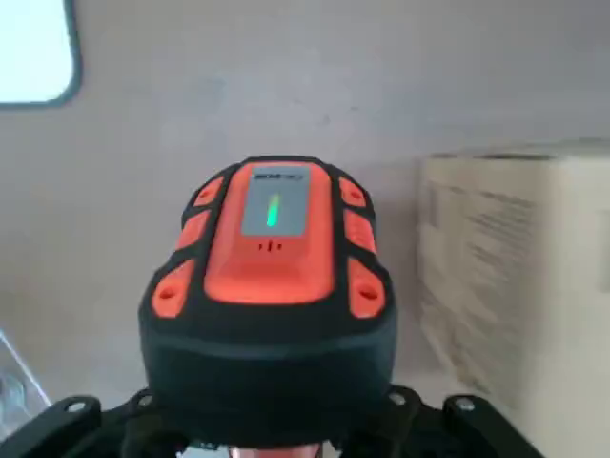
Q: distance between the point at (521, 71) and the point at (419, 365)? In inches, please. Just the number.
13.7

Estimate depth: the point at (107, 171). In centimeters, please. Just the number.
40.8

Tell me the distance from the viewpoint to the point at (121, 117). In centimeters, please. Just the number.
39.6

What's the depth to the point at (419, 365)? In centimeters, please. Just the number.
44.8

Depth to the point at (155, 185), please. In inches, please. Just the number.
16.2

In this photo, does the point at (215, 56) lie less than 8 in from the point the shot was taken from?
no

